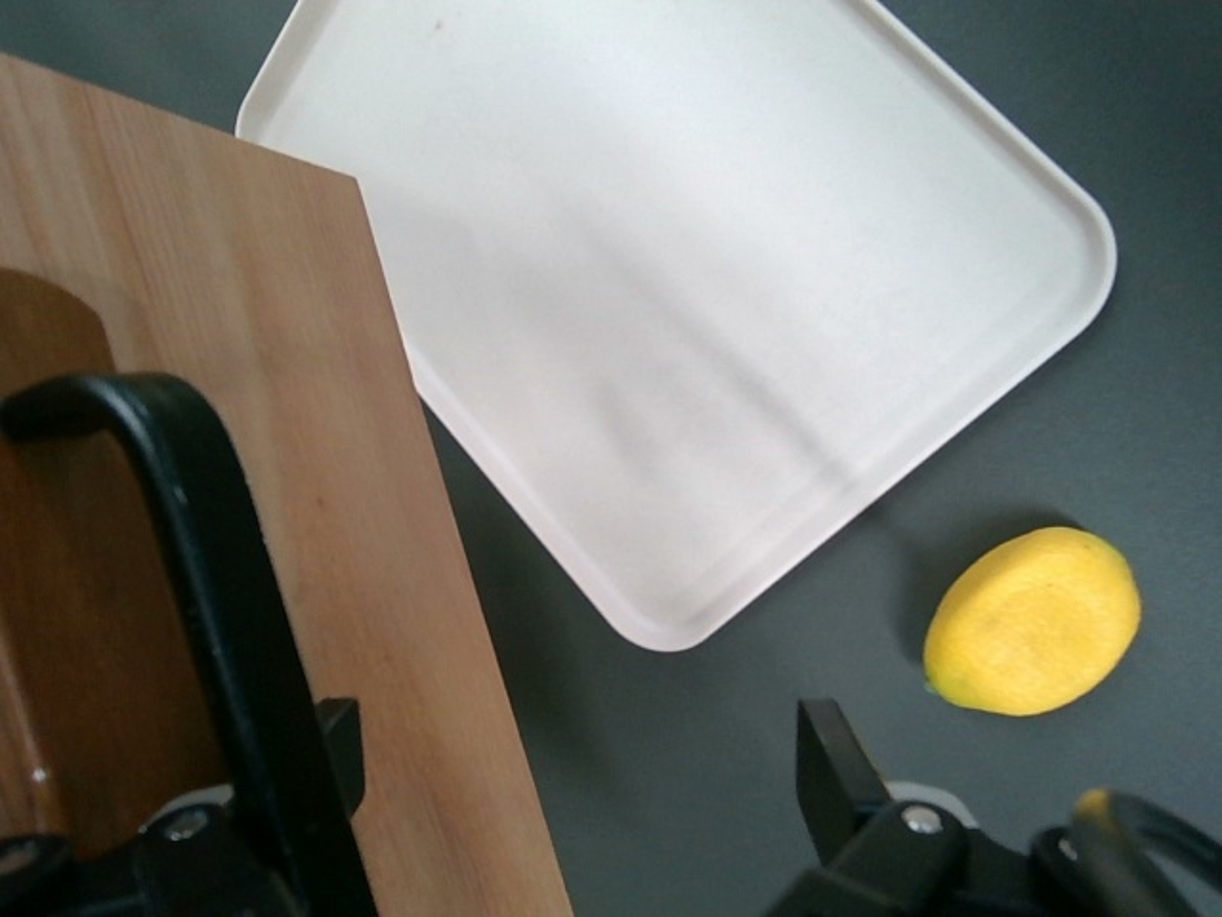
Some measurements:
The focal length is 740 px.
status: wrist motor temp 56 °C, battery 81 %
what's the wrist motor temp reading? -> The wrist motor temp is 56 °C.
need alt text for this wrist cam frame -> A robot gripper's view of a white tray, a lemon and a wooden object with a black handle on a dark grey surface.
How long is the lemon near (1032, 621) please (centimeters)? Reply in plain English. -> Approximately 8.4 cm.
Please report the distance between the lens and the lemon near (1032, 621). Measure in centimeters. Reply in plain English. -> The depth is 27.1 cm.
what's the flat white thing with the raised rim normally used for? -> It's a tray, normally used for carrying or holding items such as food.
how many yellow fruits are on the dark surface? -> There is one yellow fruit on the dark surface.
